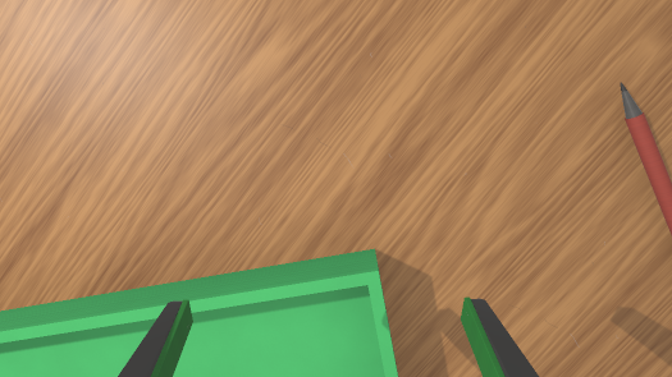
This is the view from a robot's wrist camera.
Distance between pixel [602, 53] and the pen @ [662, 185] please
About 2.9 inches.

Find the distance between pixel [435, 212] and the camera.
About 9.0 inches.

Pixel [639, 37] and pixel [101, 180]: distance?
About 11.5 inches.

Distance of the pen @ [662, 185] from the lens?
About 8.5 inches.

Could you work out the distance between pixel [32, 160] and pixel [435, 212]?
About 9.0 inches.

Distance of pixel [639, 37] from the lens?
About 8.4 inches.

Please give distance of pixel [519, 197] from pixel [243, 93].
About 6.2 inches.

